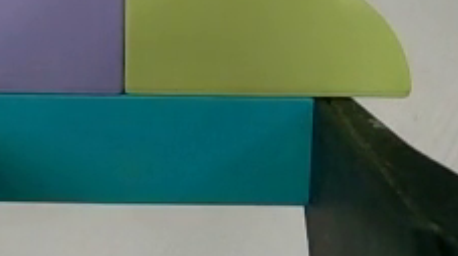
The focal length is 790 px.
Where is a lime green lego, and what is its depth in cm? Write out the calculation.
Position in the image: (251, 25)
Opposite edges: (125, 17), (383, 21)
Apparent size = sqrt((383 - 125)**2 + (21 - 17)**2) = 258 px
Actual size ~ 4.2 cm
Depth = focal length * actual size / apparent size = 790 * 4.2 / 258 = 12.9 cm
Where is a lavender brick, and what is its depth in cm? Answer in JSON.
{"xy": [19, 25], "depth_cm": 12.7}
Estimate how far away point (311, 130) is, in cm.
12.9
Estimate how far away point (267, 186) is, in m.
0.131
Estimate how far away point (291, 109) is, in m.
0.129
